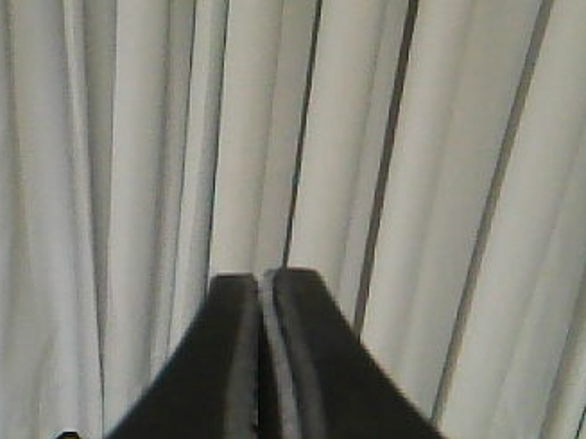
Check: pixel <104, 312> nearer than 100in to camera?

Yes

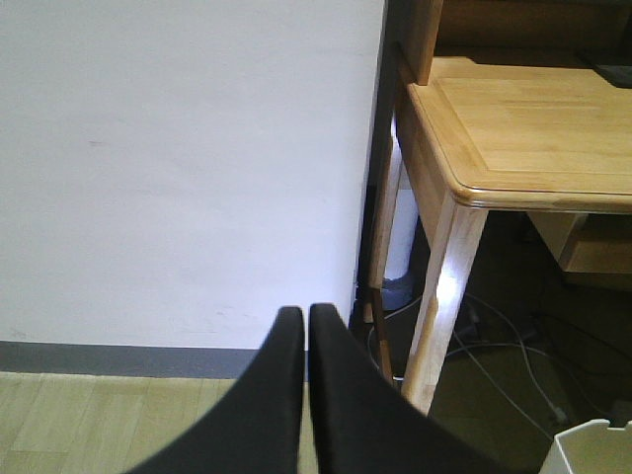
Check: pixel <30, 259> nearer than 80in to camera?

Yes

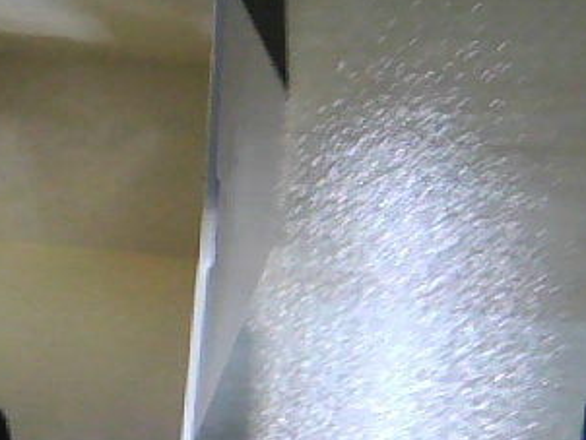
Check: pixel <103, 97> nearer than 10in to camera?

No

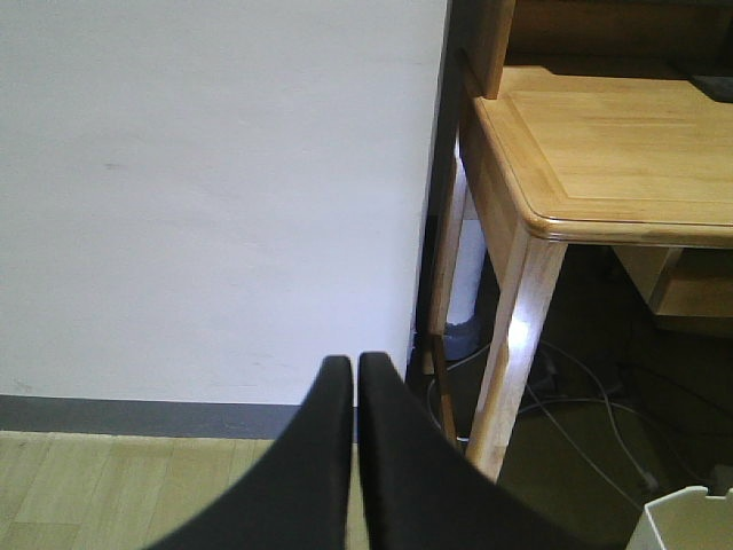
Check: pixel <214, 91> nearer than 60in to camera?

Yes

